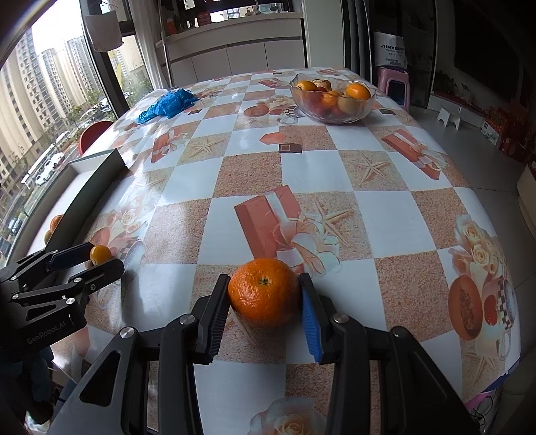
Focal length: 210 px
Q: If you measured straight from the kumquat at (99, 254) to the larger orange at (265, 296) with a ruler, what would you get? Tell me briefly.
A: Roughly 157 mm in a straight line.
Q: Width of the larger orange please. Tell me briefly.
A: 36 mm
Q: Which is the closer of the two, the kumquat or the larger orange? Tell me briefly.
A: The larger orange.
